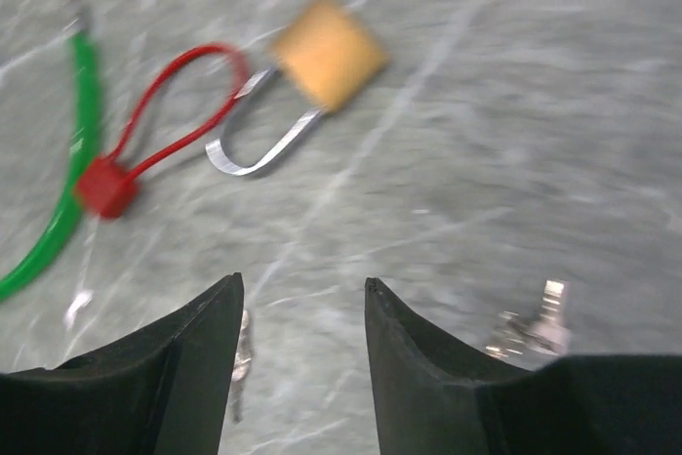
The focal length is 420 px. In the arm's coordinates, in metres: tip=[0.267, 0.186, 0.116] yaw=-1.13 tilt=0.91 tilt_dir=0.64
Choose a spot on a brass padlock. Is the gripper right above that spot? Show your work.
Brass padlock: at (329, 54)
Spot straight below the gripper: (354, 265)
Error right in the picture ≈ -0.009 m
Error up in the picture ≈ 0.121 m
Picture right, in the arm's axes = (cos(yaw), sin(yaw)) = (cos(-1.13), sin(-1.13)) = (0.427, -0.904)
Picture up, in the arm's axes = (-sin(yaw), cos(yaw)) = (0.904, 0.427)
Move = error right * picture right + error up * picture up = -0.009 * (0.427, -0.904) + 0.121 * (0.904, 0.427) = (0.106, 0.060) m
Goal = tip + move = (0.267, 0.186) + (0.106, 0.060) = (0.373, 0.246) m
Distance to move = sqrt(0.106^2 + 0.060^2) = 0.122 m
Lined up (within 0.02 m)? 0.122 >= 0.02, so no
